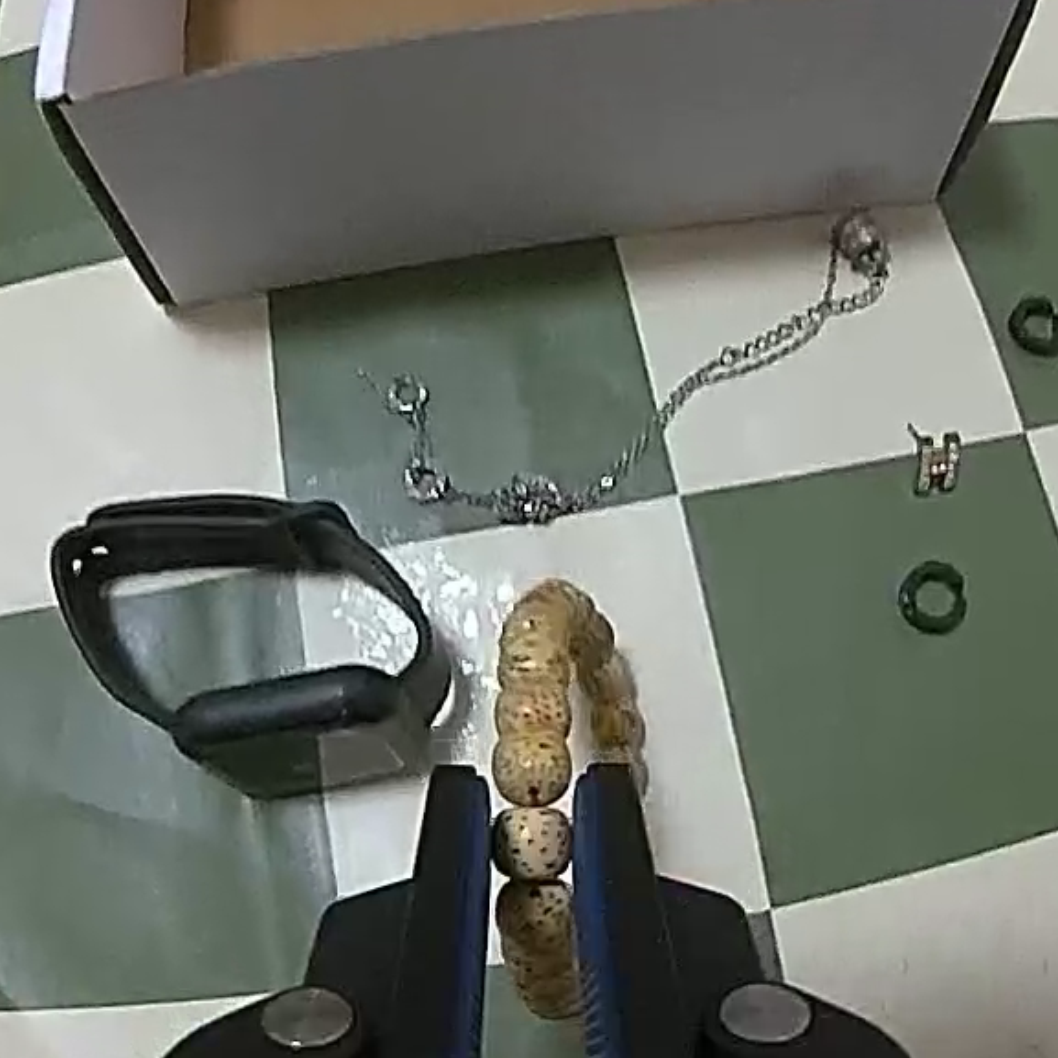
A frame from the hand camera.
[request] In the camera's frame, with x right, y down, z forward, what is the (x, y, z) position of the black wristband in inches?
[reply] (-1.7, 1.5, 6.8)
